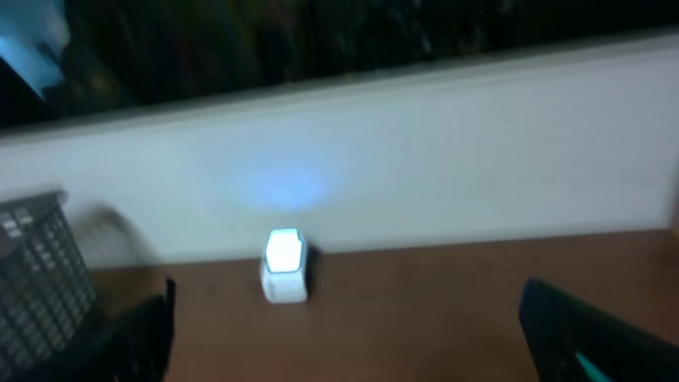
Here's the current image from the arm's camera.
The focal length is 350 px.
(1) Is the width of the white barcode scanner above 5 centimeters? Write 1 for yes and 0 for no.
Solution: 1
(2) Tell me the actual length of the white barcode scanner. In cm, please.
Solution: 15.5 centimeters
(3) Estimate depth: the white barcode scanner. In cm, please.
Solution: 73.0 centimeters
